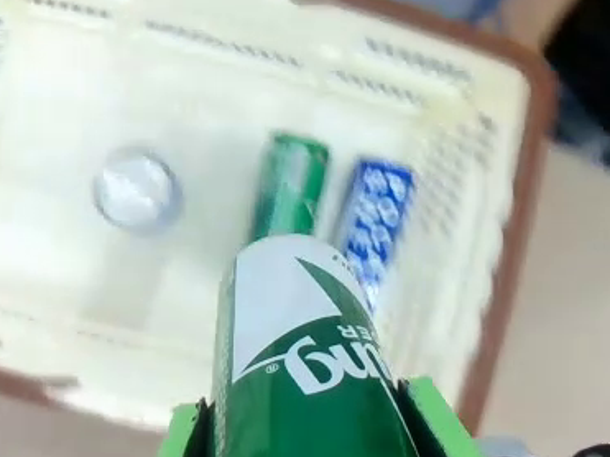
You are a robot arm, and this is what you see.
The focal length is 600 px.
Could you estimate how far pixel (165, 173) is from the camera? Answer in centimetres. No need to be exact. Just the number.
37

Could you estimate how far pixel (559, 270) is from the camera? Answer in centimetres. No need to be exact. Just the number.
56

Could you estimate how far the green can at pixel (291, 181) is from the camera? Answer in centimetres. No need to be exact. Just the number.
46

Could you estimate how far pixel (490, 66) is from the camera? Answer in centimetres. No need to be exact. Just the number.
34

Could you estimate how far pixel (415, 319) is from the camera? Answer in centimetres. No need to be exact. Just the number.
43

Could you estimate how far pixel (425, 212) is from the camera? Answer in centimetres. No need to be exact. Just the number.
46

